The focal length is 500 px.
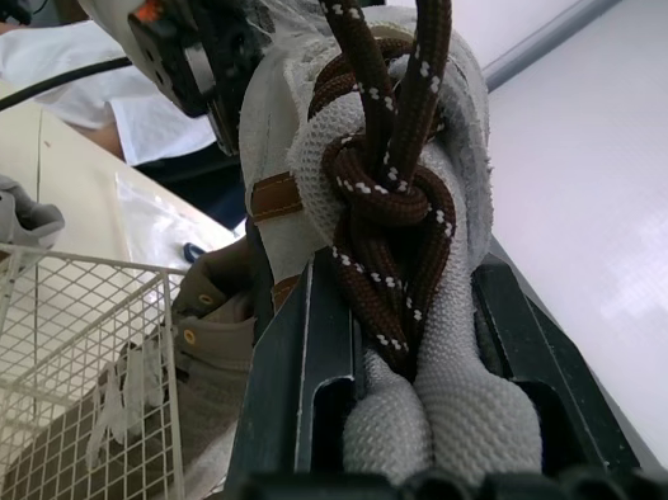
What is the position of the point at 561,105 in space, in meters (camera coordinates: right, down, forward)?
(0.400, -0.254, 0.851)

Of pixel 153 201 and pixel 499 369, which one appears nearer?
pixel 499 369

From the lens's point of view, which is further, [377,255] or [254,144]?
[254,144]

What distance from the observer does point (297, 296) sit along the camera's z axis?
0.234 ft

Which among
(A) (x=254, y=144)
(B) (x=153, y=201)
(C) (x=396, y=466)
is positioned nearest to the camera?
(C) (x=396, y=466)

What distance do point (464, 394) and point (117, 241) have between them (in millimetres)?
562

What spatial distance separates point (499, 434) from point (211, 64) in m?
0.157

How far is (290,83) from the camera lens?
0.130 meters

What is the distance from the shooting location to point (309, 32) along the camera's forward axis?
15.7cm

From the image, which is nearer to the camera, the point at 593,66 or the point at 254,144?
the point at 254,144

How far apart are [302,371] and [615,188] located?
0.888 metres

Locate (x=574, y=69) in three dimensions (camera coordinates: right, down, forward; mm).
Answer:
(423, -319, 849)

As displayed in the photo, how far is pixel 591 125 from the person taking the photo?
83.1 centimetres

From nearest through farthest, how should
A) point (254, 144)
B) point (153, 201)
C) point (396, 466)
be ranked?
point (396, 466)
point (254, 144)
point (153, 201)

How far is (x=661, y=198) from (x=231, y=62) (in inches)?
32.54

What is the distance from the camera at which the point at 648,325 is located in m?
0.752

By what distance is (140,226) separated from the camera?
0.616 meters

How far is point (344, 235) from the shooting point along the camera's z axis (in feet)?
0.231

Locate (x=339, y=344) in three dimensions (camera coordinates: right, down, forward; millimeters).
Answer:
(1, 12, 65)

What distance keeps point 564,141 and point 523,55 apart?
0.187 metres

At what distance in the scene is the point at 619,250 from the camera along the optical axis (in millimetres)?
787

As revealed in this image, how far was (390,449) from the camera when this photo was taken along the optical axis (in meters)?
0.057

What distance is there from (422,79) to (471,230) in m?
0.026
